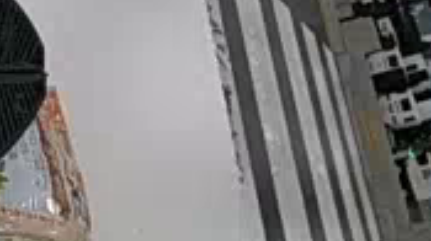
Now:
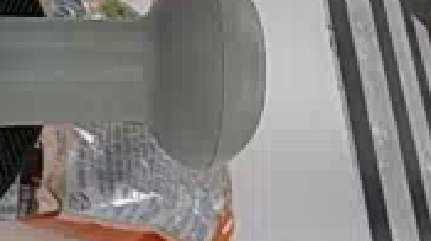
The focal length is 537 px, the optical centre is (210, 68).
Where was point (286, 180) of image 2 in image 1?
[165, 205]
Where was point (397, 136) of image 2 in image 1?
[289, 140]
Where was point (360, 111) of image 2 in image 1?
[253, 117]
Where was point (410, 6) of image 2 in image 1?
[299, 13]
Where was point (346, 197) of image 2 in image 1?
[235, 217]
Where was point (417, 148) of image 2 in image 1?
[308, 151]
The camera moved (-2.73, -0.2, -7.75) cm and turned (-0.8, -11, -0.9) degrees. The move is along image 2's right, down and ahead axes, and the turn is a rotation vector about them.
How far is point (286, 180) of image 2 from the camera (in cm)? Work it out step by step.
Same point in image 1: (165, 205)
Lens distortion: small
Corrected for the turn = (165, 205) rotated by (0.8, 11, 0.9) degrees = (266, 197)
Parallax in x = 266 − 286 = -20 px
Pixels from centre = 266 − 210 = 56 px
Depth = (focal length × move right − pixels from centre × move ahead) / parallax = (537 × (-2.73) − 56 × (-7.75)) / (-20) = (-1466.01 − (-434)) / (-20) = -1032.01 / (-20) = 51.6 cm
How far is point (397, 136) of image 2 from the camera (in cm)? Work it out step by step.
Same point in image 1: (289, 140)
Lens distortion: small
Corrected for the turn = (289, 140) rotated by (0.8, 11, 0.9) degrees = (397, 138)
Parallax in y = 138 − 136 = 2 px, too small to triangulate
Depth ≈ 360.0 cm
